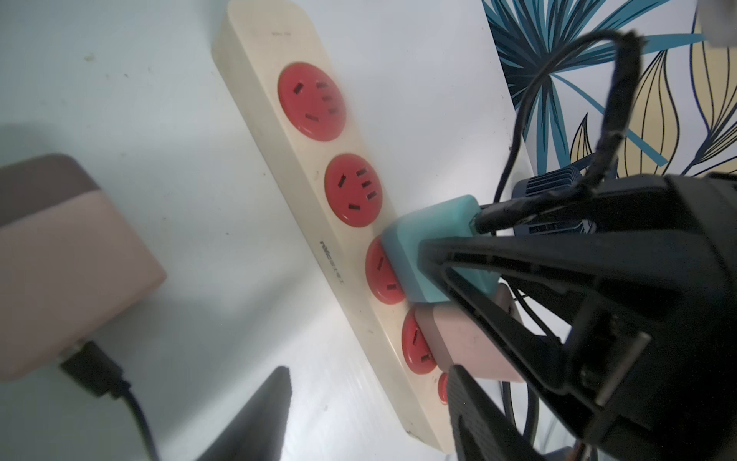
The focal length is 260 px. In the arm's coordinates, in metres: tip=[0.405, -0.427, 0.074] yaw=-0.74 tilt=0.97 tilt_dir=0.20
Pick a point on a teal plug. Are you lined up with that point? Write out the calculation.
Teal plug: at (438, 216)
Where the gripper would land if lowered straight down: (302, 354)
Error right in the picture ≈ 0.029 m
Error up in the picture ≈ 0.060 m
Picture right, in the arm's axes = (cos(yaw), sin(yaw)) = (cos(-0.74), sin(-0.74)) = (0.738, -0.674)
Picture up, in the arm's axes = (-sin(yaw), cos(yaw)) = (0.674, 0.738)
Move = error right × picture right + error up × picture up = 0.029 × (0.738, -0.674) + 0.060 × (0.674, 0.738) = (0.062, 0.025) m
Goal = tip + move = (0.405, -0.427) + (0.062, 0.025) = (0.467, -0.402) m
Length of the move = √(0.062² + 0.025²) = 0.067 m
Lined up (within 0.02 m)? 0.067 ≥ 0.02, so no
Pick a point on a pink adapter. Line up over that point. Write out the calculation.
Pink adapter: at (467, 342)
Where the gripper would land if lowered straight down: (302, 354)
Error right in the picture ≈ 0.055 m
Error up in the picture ≈ 0.007 m
Picture right, in the arm's axes = (cos(yaw), sin(yaw)) = (cos(-0.74), sin(-0.74)) = (0.738, -0.674)
Picture up, in the arm's axes = (-sin(yaw), cos(yaw)) = (0.674, 0.738)
Move = error right × picture right + error up × picture up = 0.055 × (0.738, -0.674) + 0.007 × (0.674, 0.738) = (0.045, -0.032) m
Goal = tip + move = (0.405, -0.427) + (0.045, -0.032) = (0.450, -0.459) m
Length of the move = √(0.045² + (-0.032)²) = 0.055 m
Lined up before the move (within 0.02 m)? 0.055 ≥ 0.02, so no
